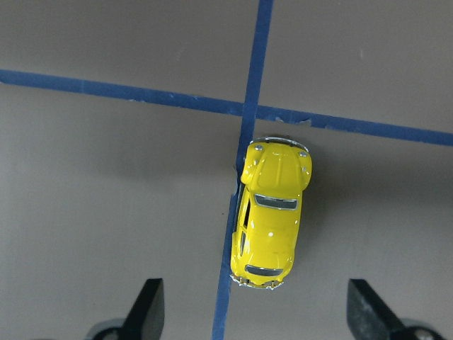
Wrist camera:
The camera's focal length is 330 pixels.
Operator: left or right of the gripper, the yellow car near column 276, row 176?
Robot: right
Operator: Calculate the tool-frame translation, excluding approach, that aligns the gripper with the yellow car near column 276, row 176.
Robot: 0.019m to the right and 0.047m up
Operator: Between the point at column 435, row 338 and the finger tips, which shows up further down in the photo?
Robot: the point at column 435, row 338
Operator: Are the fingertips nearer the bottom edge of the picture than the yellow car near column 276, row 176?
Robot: yes
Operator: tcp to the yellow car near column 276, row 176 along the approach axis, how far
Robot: 0.066m
